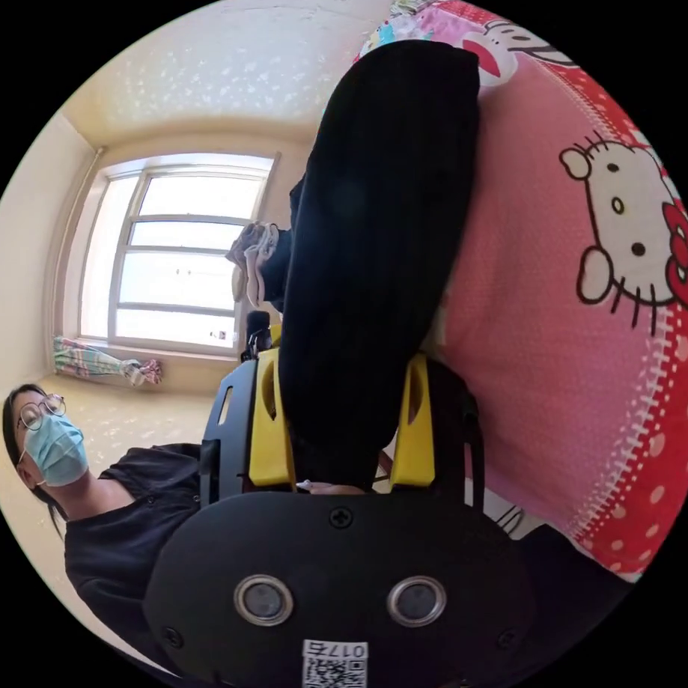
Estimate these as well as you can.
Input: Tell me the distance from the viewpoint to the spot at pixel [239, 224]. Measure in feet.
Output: 4.4
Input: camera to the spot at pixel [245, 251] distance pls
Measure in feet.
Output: 1.8
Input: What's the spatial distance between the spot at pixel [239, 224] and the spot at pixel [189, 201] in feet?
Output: 1.7
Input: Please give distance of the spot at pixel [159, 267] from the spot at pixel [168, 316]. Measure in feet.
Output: 1.3
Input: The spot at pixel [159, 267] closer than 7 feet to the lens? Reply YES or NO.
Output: YES
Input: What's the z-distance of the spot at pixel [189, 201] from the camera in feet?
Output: 3.8
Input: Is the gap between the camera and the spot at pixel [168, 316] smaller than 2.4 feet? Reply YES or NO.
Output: NO
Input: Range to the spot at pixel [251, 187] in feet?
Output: 4.4
